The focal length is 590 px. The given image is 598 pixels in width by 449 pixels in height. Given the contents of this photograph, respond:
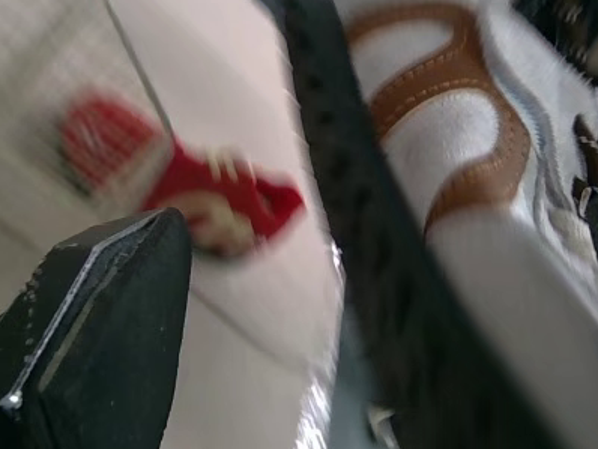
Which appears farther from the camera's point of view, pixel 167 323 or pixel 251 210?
pixel 251 210

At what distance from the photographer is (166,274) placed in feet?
0.289

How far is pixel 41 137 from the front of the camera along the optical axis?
1.138 ft

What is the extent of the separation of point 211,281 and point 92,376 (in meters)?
0.327

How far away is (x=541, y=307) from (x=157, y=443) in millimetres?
64

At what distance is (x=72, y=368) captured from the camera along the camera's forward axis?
0.061 m

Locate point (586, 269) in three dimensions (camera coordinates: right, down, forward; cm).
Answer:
(5.1, 0.8, 10.3)

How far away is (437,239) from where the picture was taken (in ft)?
0.331

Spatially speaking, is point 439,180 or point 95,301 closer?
point 95,301

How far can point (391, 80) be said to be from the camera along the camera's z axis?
123 mm

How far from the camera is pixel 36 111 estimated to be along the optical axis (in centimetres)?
35.3

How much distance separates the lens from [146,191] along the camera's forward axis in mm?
350

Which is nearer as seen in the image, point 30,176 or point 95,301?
point 95,301

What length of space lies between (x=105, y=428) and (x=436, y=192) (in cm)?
6.6

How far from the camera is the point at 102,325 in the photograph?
0.066m

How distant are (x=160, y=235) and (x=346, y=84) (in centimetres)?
5.8

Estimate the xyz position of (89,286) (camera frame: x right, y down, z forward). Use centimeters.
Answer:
(-2.4, 0.7, 6.9)

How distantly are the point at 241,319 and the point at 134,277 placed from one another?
32.0 cm

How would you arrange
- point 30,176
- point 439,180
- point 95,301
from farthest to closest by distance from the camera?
point 30,176, point 439,180, point 95,301

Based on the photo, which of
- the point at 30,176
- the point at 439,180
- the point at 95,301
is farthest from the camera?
the point at 30,176

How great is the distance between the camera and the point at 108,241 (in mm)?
78

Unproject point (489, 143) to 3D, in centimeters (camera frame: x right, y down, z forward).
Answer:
(3.7, -1.6, 11.3)
